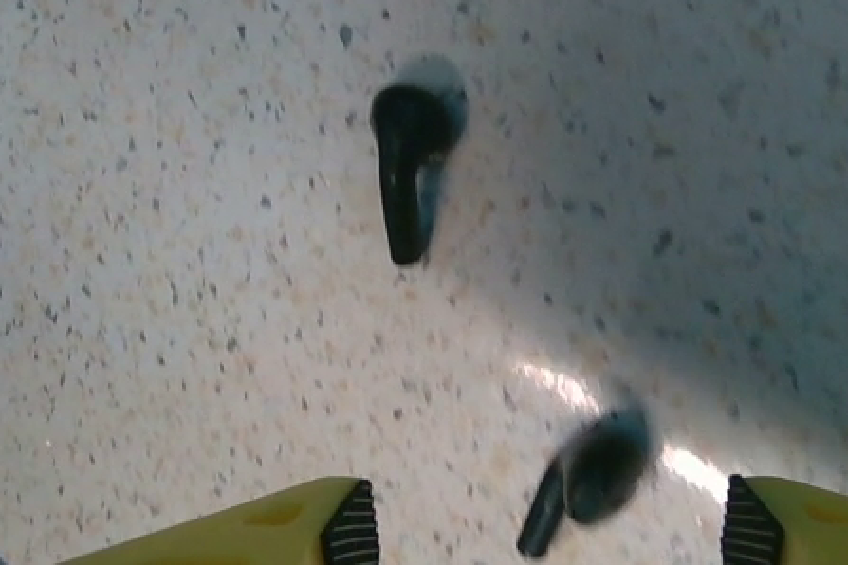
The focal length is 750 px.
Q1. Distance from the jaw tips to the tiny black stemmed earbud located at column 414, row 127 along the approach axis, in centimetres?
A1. Approx. 5.4 centimetres

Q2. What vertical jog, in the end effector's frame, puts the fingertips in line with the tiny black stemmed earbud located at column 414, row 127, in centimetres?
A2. Up: 3.3 centimetres

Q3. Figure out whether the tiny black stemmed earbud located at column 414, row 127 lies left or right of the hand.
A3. Left

